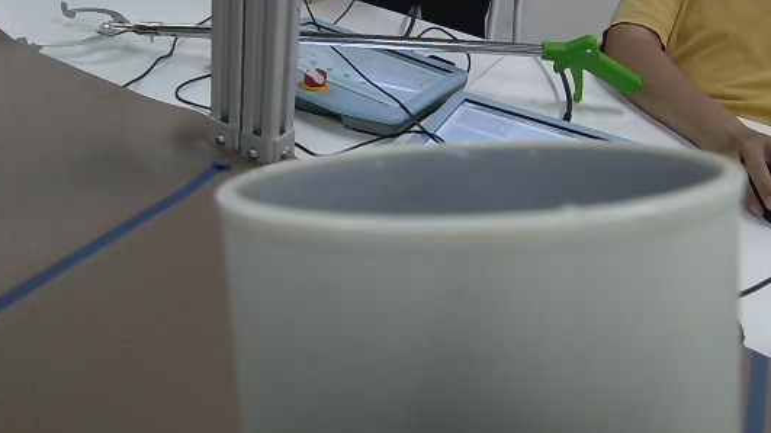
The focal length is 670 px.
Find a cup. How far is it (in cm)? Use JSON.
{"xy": [495, 308], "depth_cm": 10.4}
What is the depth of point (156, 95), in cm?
84.1
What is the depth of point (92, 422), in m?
0.325
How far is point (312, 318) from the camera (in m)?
0.110
